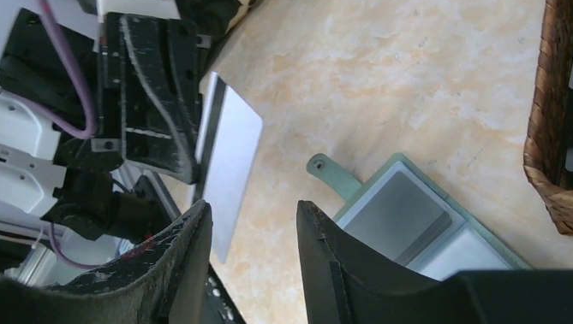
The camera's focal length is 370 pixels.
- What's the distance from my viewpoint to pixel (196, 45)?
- 25.4 centimetres.
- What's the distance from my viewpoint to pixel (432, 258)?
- 25.7 centimetres.
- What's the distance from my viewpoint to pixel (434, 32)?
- 33.2 centimetres.
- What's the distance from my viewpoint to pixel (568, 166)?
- 22.5 centimetres.
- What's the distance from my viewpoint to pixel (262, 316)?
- 35.0 centimetres.
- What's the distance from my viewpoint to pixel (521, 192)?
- 24.5 centimetres.
